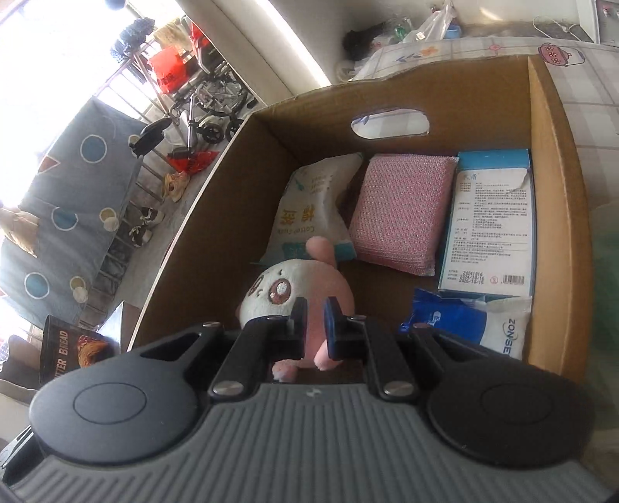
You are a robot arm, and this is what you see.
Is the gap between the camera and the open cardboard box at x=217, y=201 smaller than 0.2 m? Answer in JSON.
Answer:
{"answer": false}
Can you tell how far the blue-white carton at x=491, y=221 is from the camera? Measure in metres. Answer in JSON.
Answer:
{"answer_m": 0.188}
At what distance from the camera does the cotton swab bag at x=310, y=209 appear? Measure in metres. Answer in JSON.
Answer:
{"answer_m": 0.289}
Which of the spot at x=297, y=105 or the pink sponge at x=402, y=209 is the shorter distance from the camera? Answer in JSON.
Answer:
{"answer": "pink sponge at x=402, y=209"}
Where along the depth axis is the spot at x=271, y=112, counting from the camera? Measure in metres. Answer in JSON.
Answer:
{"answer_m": 0.322}
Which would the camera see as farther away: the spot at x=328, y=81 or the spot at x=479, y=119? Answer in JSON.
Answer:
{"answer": "spot at x=328, y=81"}
